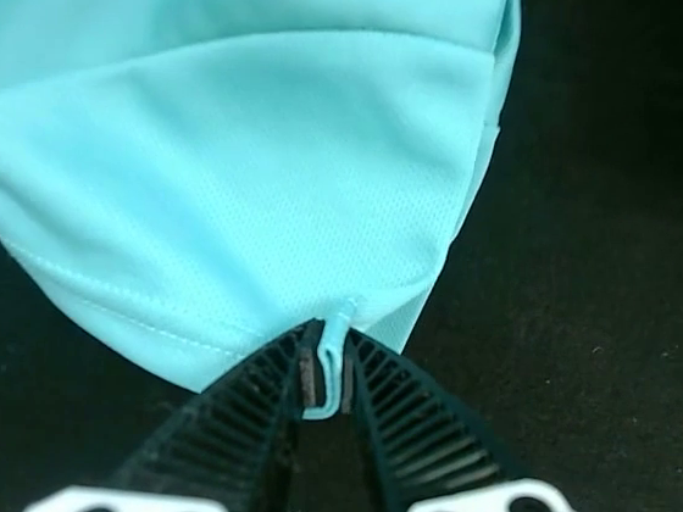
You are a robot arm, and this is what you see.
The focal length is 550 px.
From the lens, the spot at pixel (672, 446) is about 194 mm away.
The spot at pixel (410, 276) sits 149 mm from the camera.
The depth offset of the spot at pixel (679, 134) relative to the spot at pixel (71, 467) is -43 mm.
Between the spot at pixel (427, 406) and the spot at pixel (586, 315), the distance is 105 mm.
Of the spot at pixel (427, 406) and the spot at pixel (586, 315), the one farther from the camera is the spot at pixel (586, 315).
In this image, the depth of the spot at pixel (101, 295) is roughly 152 mm.
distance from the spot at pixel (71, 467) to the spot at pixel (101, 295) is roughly 95 mm
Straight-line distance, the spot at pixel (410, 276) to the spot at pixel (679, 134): 94 mm.
